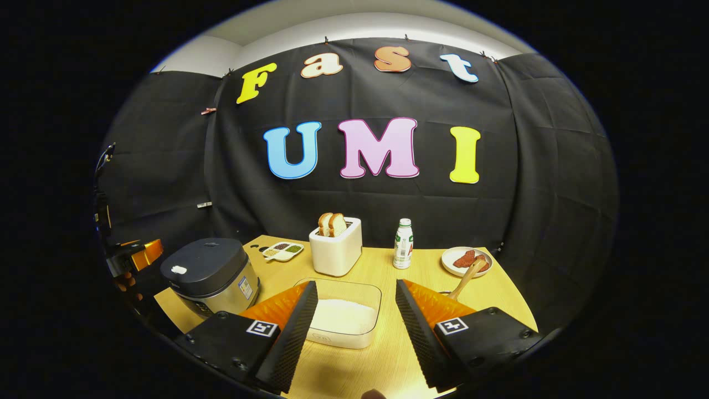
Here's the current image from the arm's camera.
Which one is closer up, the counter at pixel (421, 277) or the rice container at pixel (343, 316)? The rice container.
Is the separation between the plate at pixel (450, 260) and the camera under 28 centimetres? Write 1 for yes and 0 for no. 0
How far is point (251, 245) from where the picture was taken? 74.7 centimetres.
